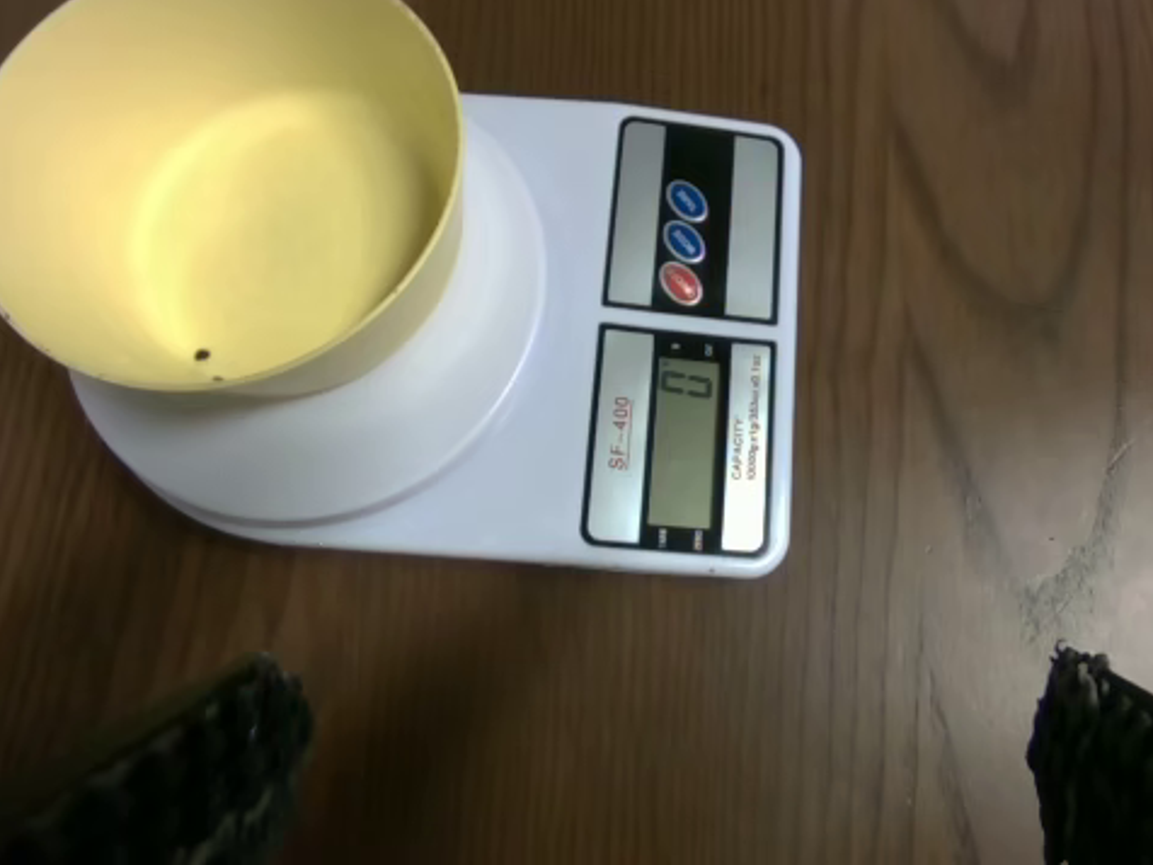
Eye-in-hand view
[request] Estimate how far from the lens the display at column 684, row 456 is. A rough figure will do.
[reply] Around 0.24 meters
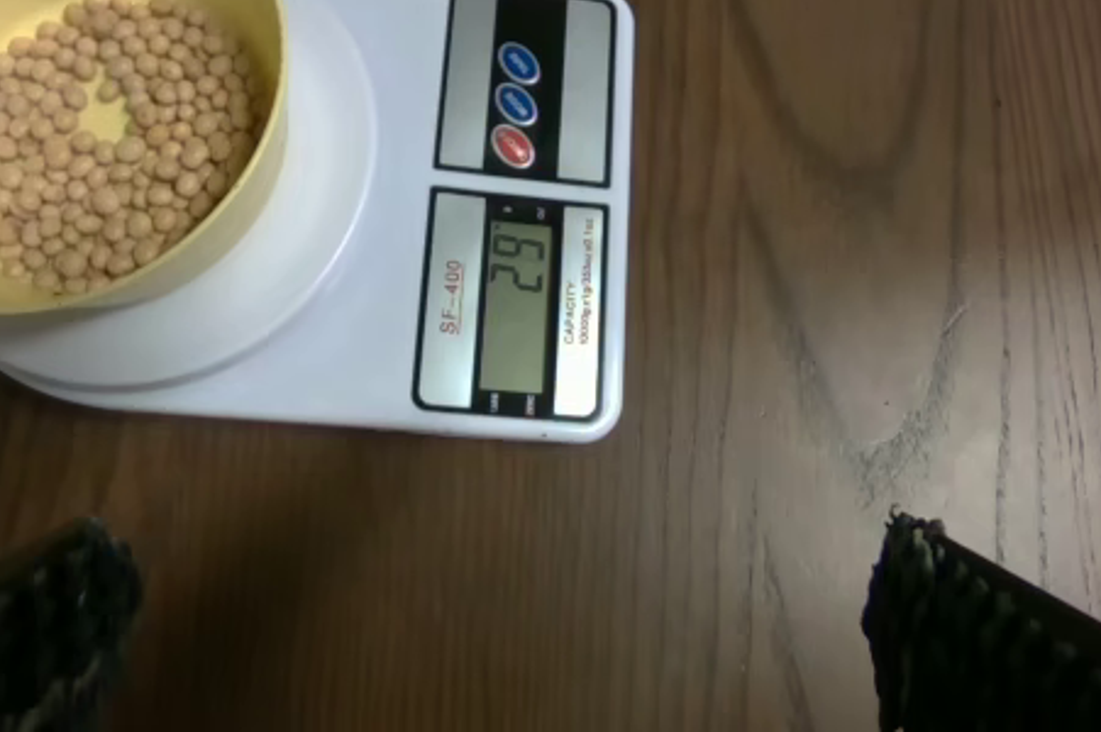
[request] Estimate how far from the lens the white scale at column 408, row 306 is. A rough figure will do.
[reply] Around 0.24 meters
